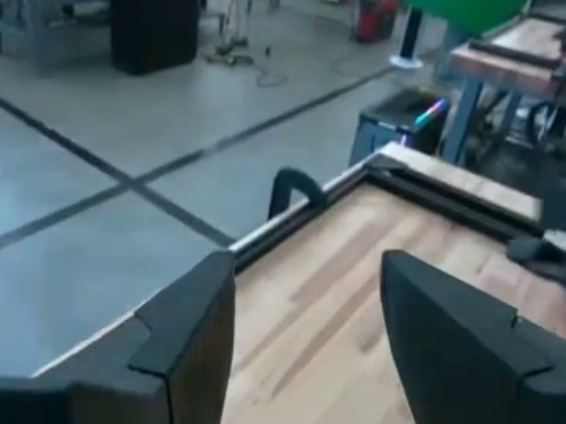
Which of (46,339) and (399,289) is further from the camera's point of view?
(46,339)

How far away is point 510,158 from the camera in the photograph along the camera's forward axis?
9.057ft

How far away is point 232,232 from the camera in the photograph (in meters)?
2.233

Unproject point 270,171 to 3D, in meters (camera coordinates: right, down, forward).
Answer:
(-0.070, -0.222, 2.735)

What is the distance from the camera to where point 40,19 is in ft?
11.143

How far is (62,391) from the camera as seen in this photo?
34 mm

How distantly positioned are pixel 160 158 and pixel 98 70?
1406mm

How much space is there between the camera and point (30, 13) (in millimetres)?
3343

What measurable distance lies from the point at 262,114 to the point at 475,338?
10.996 feet

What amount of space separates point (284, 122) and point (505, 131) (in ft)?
4.310

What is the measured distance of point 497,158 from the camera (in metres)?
2.745

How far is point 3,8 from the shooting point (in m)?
3.779

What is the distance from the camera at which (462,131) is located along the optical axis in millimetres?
1894

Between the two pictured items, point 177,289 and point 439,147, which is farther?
point 439,147

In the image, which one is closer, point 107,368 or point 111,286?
point 107,368

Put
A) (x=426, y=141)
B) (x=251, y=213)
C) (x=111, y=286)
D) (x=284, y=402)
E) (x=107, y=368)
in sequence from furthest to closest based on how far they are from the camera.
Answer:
(x=251, y=213)
(x=426, y=141)
(x=111, y=286)
(x=284, y=402)
(x=107, y=368)

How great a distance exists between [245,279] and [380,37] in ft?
16.876

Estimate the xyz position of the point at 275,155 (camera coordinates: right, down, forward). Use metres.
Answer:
(-0.047, -0.325, 2.900)

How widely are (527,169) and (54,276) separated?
231.2cm

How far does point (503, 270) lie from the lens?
0.717 metres

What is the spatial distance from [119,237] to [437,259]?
1647 mm

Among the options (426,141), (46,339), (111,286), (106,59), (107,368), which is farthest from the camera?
(106,59)

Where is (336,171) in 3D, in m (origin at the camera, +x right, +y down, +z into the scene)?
(0.294, -0.229, 2.830)
